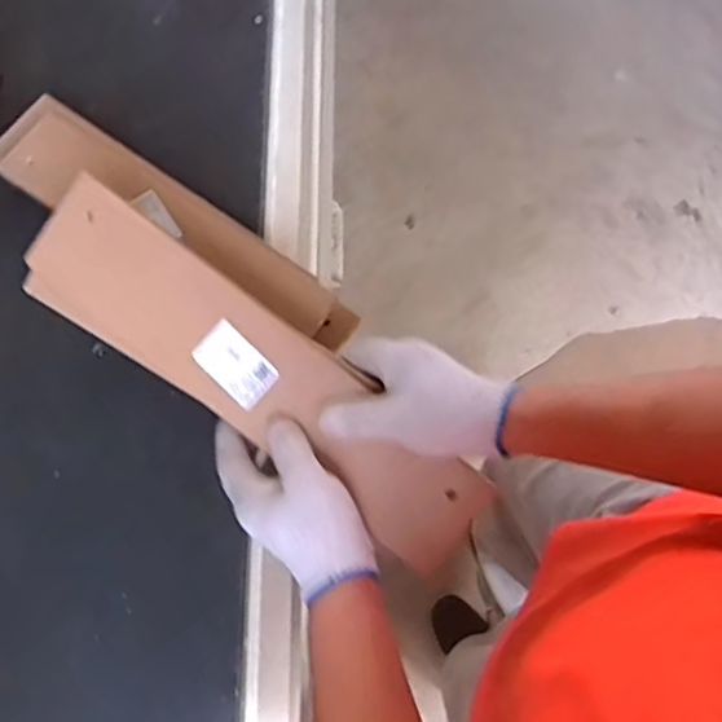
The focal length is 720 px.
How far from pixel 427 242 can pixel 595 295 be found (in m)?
0.407

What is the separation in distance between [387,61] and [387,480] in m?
1.536

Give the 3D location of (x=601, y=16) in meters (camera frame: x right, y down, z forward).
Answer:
(0.599, -0.861, 1.804)

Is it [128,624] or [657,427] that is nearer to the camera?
[657,427]

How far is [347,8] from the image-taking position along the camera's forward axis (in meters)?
1.806

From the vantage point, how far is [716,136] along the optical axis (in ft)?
5.913

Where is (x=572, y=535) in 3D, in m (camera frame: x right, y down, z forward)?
(0.190, 0.157, 0.650)

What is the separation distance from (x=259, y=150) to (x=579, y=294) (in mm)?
1046

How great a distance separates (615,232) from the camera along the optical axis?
170.0cm

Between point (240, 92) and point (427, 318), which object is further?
point (427, 318)

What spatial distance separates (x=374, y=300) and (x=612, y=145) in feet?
2.396

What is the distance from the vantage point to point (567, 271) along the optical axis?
168.0cm

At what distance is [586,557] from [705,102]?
159.3 centimetres

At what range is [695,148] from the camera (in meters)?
1.817

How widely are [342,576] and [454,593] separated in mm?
1007

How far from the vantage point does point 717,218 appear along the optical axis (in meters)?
1.741

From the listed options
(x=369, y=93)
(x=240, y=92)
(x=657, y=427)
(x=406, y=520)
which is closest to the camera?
(x=657, y=427)

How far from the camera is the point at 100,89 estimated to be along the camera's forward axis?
85.3 cm

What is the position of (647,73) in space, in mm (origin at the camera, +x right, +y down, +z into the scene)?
(721, -724, 1818)

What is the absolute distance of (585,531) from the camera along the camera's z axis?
63.9 cm

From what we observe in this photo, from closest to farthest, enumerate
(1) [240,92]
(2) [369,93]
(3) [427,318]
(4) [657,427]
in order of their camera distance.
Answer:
(4) [657,427]
(1) [240,92]
(3) [427,318]
(2) [369,93]

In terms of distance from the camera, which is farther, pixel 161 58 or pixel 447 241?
pixel 447 241

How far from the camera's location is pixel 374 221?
170.6 cm
